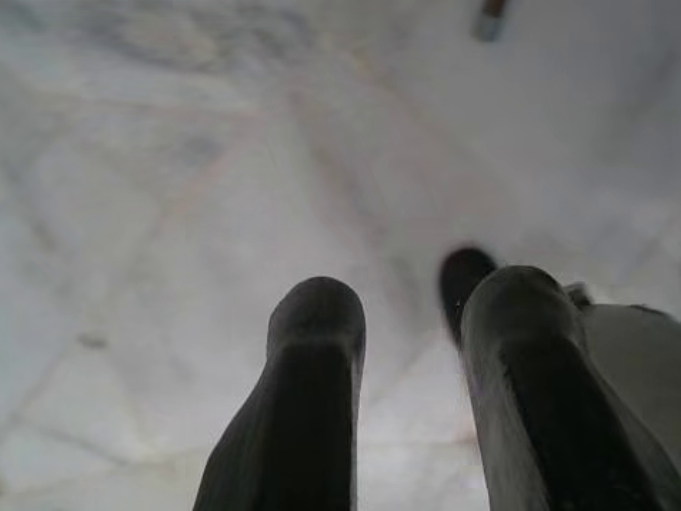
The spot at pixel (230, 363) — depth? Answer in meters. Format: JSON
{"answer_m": 0.607}
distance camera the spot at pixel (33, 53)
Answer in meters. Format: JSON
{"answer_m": 0.605}
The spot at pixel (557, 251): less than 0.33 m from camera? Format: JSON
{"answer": false}
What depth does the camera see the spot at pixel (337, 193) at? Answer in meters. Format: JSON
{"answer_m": 0.576}
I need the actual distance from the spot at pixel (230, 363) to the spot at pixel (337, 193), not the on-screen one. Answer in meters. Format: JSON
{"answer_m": 0.208}
